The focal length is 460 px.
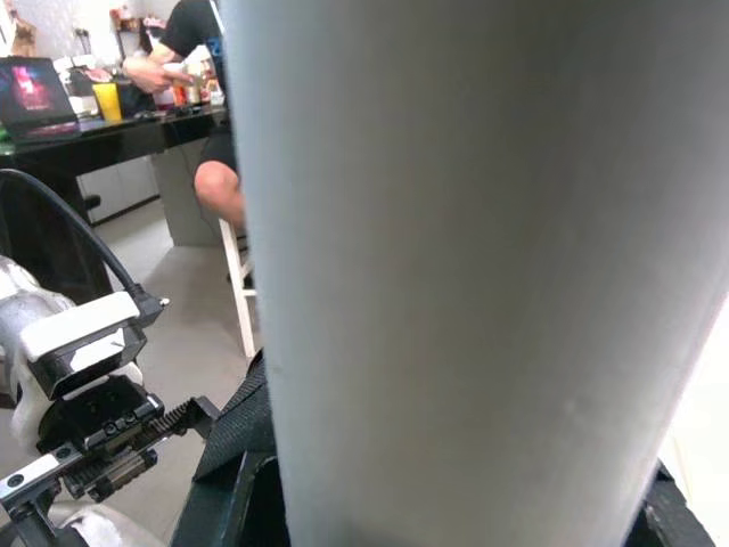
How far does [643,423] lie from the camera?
55 mm

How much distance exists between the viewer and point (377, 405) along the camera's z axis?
5.4 centimetres

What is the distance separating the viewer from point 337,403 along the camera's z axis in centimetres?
5.6

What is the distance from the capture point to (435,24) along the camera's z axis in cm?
4.3

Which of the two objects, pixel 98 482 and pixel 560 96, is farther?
pixel 98 482

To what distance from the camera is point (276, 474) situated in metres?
0.066

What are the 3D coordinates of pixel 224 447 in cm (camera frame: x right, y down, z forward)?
(-2.1, 2.6, 6.8)

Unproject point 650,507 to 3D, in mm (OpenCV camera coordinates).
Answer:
(39, 33, 64)

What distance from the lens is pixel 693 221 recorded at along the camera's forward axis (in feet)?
0.153

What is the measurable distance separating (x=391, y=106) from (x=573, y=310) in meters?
0.028

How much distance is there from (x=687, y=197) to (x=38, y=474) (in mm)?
307

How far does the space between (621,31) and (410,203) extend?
0.025m

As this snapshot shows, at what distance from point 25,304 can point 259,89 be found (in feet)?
0.939

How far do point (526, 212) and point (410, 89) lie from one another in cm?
1.7

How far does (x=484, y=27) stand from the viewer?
43 mm

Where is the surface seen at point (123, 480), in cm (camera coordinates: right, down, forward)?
(-13.8, 12.1, 26.3)

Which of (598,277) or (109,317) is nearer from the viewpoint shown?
(598,277)

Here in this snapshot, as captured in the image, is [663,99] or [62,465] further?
[62,465]

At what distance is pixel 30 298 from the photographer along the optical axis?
271 mm

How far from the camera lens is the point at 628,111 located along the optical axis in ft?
0.144

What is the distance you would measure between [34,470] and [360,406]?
0.898 feet
